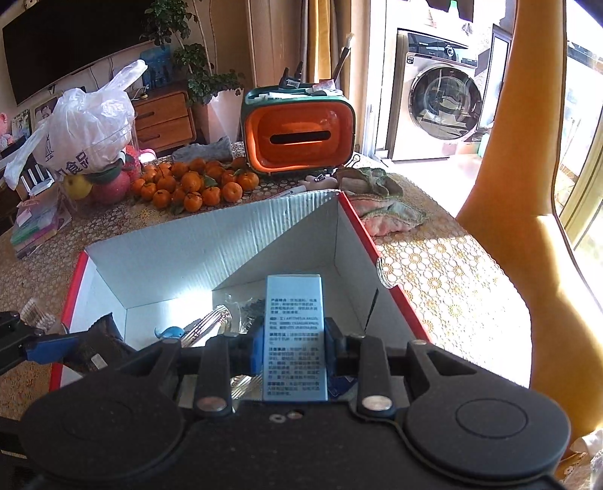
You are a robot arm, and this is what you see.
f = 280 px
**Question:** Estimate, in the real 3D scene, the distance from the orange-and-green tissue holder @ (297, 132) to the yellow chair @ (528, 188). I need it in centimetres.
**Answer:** 43.3 cm

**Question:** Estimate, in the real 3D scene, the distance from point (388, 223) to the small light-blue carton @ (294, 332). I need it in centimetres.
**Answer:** 29.7 cm

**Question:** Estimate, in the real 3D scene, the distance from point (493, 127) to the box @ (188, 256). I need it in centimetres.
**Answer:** 58.0 cm

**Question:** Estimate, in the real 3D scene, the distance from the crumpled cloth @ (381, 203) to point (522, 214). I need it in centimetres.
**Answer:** 30.4 cm

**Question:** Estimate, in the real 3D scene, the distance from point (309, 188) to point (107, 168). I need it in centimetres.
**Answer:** 37.7 cm

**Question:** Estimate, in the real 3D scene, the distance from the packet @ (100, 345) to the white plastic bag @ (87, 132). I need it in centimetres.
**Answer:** 41.6 cm

